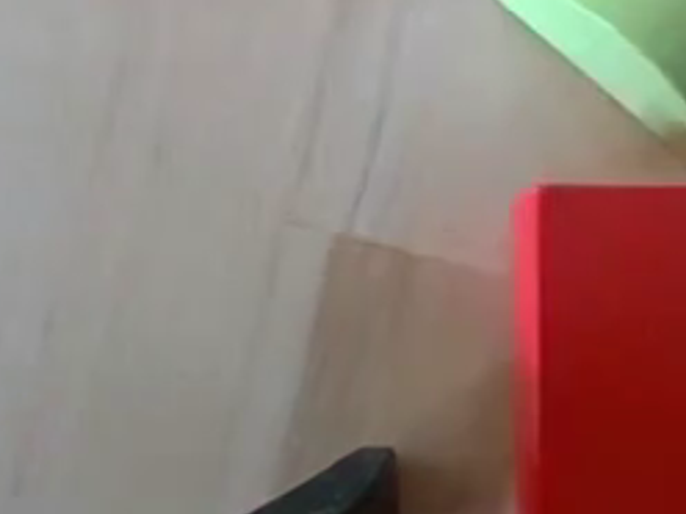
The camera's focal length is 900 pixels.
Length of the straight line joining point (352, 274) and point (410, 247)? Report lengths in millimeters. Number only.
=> 8
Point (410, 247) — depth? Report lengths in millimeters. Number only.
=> 109
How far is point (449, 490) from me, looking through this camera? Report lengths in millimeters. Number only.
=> 107
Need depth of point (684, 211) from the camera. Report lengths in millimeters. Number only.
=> 87
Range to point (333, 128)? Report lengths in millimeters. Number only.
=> 111
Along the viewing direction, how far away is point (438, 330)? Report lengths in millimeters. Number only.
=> 108
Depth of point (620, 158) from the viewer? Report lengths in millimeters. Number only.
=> 108
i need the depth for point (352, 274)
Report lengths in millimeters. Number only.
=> 110
